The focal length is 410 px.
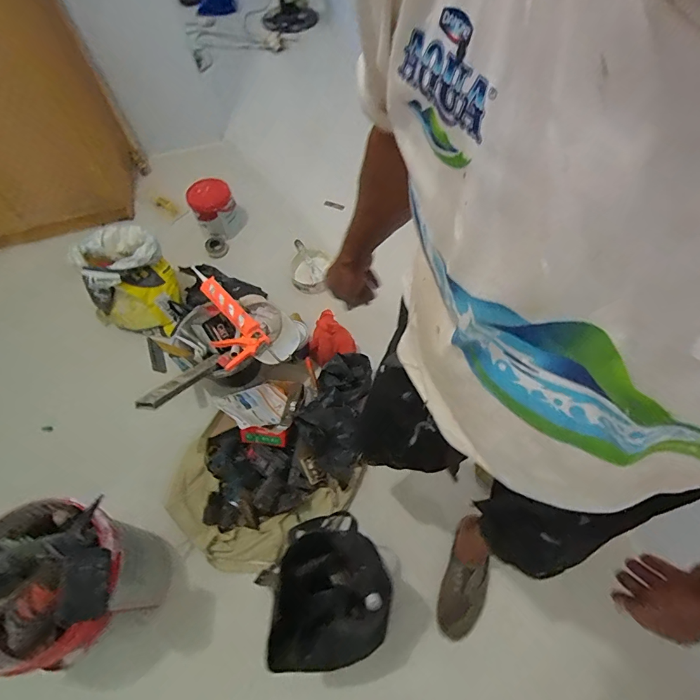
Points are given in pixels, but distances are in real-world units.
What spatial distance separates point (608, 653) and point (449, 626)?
38.2cm

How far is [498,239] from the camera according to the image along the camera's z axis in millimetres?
199

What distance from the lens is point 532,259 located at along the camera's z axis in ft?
0.634

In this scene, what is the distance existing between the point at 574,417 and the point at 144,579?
118.4cm

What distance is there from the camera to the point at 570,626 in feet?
3.486

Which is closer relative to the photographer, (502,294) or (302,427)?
(502,294)

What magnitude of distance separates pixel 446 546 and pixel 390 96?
1.199 m

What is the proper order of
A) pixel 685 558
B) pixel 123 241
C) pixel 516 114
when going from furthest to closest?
1. pixel 123 241
2. pixel 685 558
3. pixel 516 114

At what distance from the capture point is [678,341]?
0.170 m

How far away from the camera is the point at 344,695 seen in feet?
3.641

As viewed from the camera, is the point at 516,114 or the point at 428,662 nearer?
the point at 516,114

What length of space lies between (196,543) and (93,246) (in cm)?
101.5

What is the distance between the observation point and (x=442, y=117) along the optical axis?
0.195m

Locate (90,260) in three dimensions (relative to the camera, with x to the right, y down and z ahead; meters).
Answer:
(-0.859, -0.297, 1.353)

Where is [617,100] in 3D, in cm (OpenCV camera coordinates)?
(9.0, -8.3, 13.7)

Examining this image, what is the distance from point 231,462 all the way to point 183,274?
2.463ft

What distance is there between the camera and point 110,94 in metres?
1.886

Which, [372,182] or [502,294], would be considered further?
[372,182]

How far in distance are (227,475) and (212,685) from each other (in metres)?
0.531

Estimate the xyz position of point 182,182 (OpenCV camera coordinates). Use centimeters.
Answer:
(-92.1, -91.8, 224.8)

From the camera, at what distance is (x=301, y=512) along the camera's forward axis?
115.2 centimetres

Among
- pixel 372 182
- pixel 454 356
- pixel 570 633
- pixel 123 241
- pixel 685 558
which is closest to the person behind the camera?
pixel 454 356

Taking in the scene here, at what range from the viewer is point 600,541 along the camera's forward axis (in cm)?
58.5
